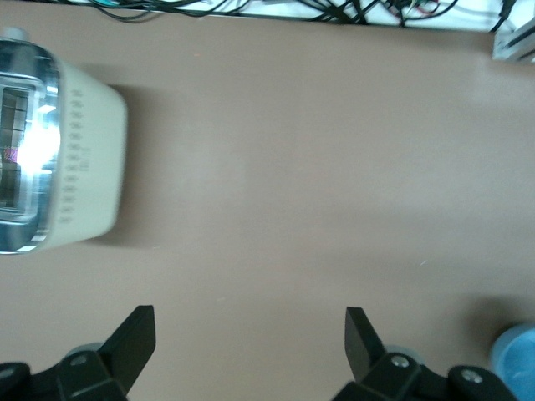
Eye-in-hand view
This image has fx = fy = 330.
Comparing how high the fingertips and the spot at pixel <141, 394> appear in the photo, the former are higher.
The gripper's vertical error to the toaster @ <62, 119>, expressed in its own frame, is 0.144 metres up.
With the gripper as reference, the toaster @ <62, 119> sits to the left.
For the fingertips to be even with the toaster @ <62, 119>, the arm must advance 0.231 metres.
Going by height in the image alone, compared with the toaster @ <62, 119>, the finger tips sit lower.
